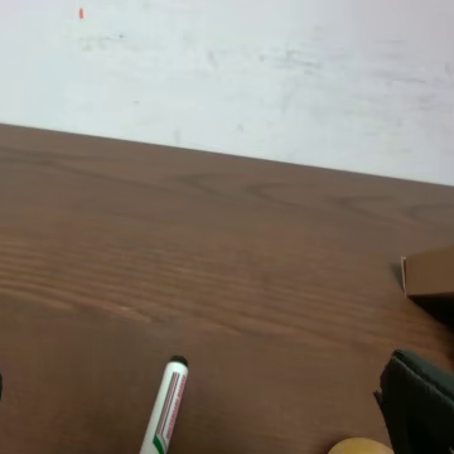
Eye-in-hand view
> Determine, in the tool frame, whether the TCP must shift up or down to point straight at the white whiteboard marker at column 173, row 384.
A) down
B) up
A
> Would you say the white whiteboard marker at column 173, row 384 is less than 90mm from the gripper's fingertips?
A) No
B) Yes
A
